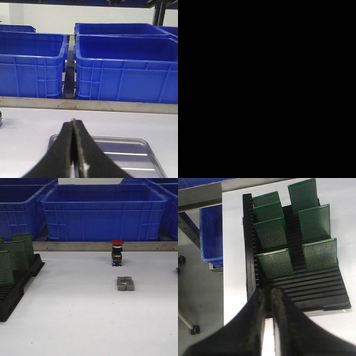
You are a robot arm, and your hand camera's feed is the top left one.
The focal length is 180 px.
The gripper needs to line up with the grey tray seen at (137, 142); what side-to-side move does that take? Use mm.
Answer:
Right: 159 millimetres.
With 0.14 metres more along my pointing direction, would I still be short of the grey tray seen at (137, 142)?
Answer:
Yes.
